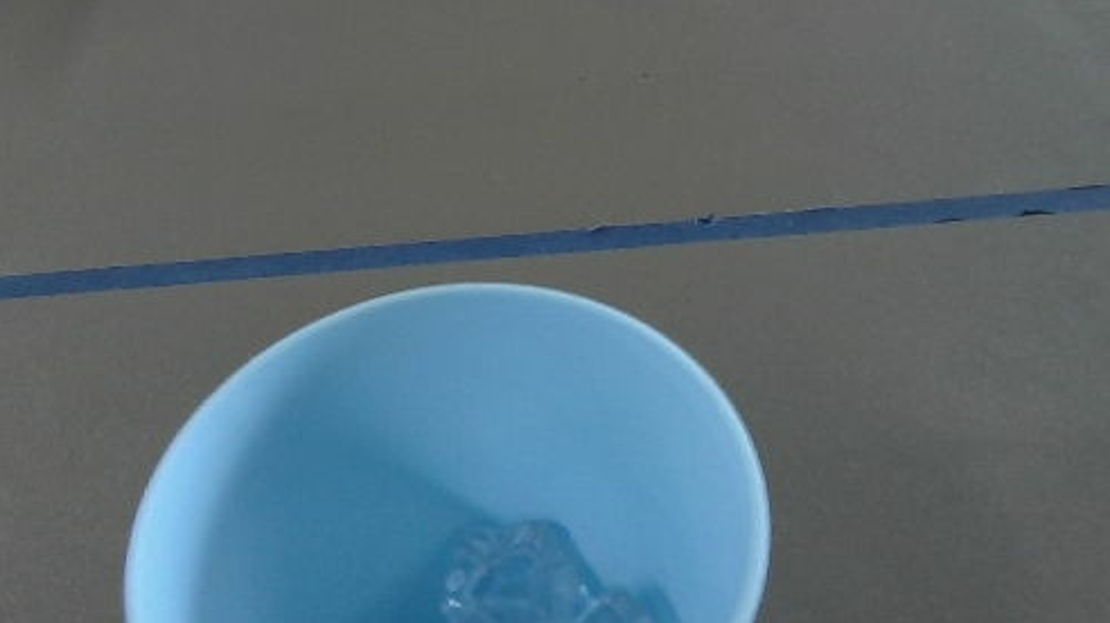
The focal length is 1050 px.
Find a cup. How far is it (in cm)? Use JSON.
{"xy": [425, 414], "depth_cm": 16.3}
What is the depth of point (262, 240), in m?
0.304
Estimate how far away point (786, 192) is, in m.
0.302
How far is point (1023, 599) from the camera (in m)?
0.206
